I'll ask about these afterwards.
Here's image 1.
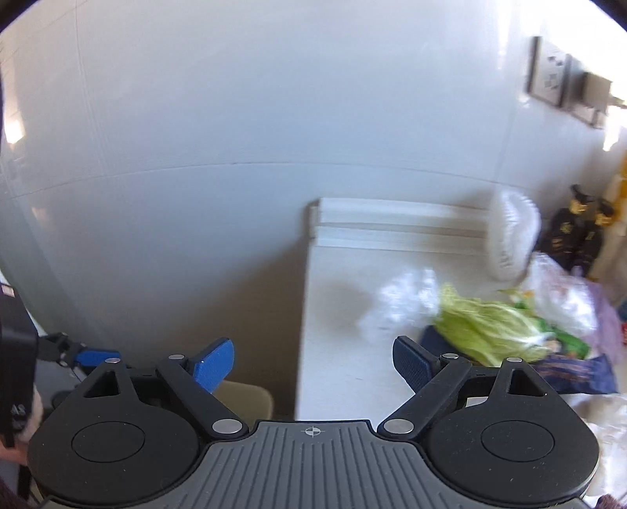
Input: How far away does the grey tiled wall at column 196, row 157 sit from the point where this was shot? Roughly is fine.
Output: It's 345 mm away.
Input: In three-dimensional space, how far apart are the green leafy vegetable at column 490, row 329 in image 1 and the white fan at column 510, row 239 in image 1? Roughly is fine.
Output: About 141 mm apart.
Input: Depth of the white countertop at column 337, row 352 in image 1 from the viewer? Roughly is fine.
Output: Around 280 mm.
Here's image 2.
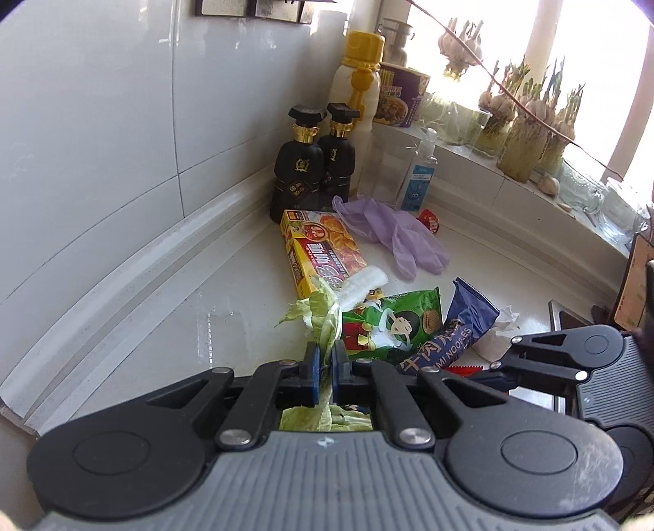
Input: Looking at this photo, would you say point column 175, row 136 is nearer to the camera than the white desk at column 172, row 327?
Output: yep
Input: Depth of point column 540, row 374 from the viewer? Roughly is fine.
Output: I'd say 142 mm.
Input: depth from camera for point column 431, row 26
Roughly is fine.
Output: Point column 431, row 26 sits about 371 mm away.
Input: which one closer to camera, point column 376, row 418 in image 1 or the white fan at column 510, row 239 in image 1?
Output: Closer: point column 376, row 418 in image 1
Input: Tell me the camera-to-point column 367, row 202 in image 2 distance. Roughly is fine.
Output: Its depth is about 411 mm.
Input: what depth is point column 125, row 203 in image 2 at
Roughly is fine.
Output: Close to 202 mm.
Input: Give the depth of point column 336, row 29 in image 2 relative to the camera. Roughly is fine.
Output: 336 mm, roughly.
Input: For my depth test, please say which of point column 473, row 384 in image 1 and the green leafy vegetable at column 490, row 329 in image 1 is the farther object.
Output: The green leafy vegetable at column 490, row 329 in image 1.
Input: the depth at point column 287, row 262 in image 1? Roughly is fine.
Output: Close to 460 mm.
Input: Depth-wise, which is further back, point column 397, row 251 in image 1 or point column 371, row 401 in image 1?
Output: Point column 397, row 251 in image 1 is more distant.
